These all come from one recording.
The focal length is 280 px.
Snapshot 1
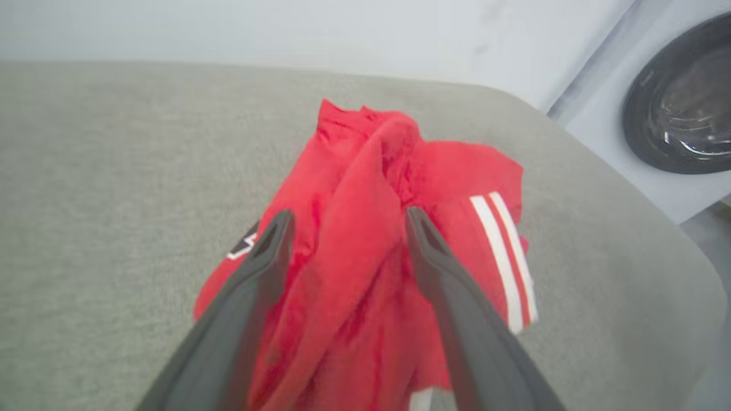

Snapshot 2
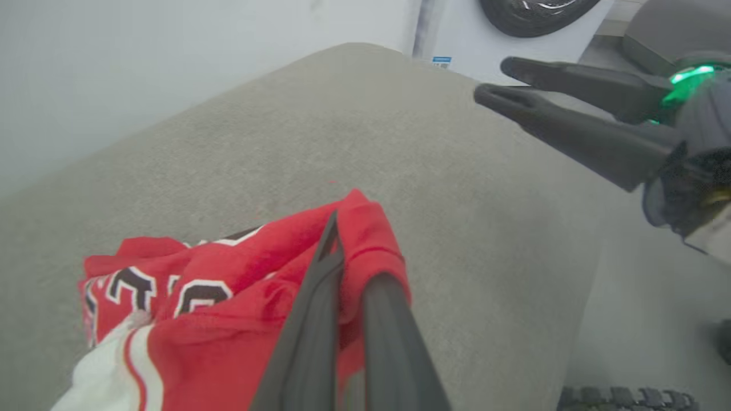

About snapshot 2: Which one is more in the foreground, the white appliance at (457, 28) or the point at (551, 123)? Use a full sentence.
Between the point at (551, 123) and the white appliance at (457, 28), the nearer to the camera turns out to be the point at (551, 123).
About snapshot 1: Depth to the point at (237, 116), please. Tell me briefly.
The scene depth at the point at (237, 116) is 25.4 centimeters.
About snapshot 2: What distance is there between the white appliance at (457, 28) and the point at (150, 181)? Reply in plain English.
Straight-line distance, the white appliance at (457, 28) to the point at (150, 181): 108.9 centimeters.
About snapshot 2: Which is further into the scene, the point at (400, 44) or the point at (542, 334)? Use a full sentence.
Of the point at (400, 44) and the point at (542, 334), the one sitting further away is the point at (400, 44).
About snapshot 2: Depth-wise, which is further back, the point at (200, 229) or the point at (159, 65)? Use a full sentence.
Between the point at (159, 65) and the point at (200, 229), the one that lies farther from the camera is the point at (159, 65).
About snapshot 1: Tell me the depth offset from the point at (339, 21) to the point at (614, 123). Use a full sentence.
The camera's distance to the point at (614, 123) is greater than its distance to the point at (339, 21) by 41.5 centimeters.
